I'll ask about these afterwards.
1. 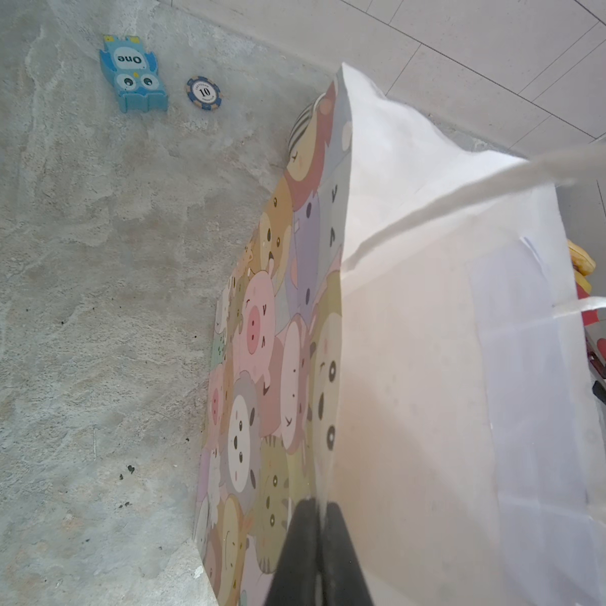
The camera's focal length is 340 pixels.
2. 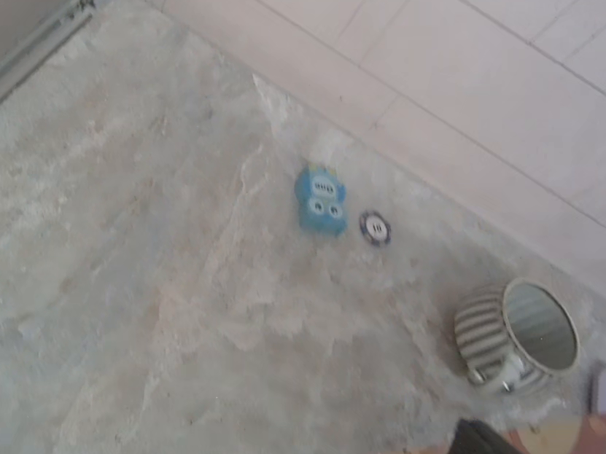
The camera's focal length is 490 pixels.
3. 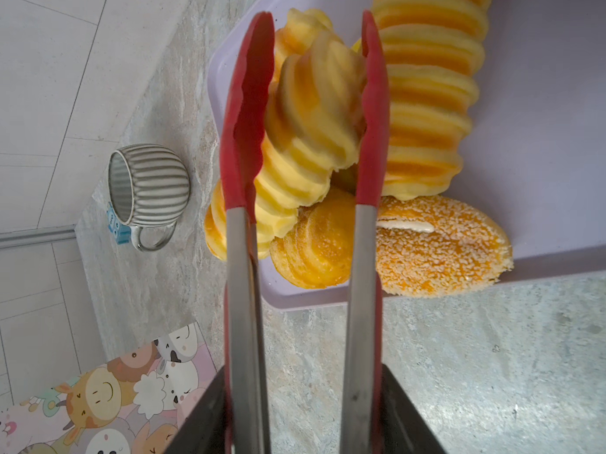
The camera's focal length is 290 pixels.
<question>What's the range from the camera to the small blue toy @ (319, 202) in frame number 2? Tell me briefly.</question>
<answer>I'd say 20.3 in.</answer>
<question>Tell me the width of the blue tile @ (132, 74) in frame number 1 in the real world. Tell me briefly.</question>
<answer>About 2.0 in, judging by the image.</answer>
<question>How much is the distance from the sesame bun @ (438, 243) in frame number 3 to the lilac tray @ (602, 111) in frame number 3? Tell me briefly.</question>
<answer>Around 4.0 in, point to point.</answer>
